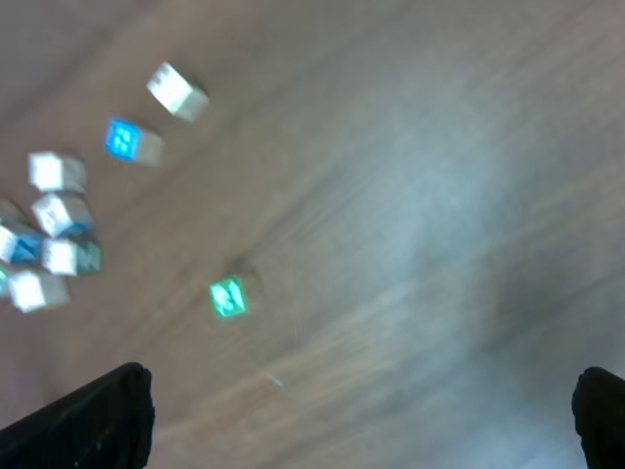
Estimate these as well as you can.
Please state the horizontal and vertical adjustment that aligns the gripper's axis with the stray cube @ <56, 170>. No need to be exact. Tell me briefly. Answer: It's 309 millimetres left and 42 millimetres down.
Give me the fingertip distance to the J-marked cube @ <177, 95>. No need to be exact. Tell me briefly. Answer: The fingertips are 365 millimetres from the J-marked cube @ <177, 95>.
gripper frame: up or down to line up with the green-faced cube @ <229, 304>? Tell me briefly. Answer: Move down.
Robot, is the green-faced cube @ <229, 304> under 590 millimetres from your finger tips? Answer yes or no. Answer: Yes
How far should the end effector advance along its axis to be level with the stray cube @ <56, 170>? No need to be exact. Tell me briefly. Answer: The stray cube @ <56, 170> is 320 millimetres ahead.
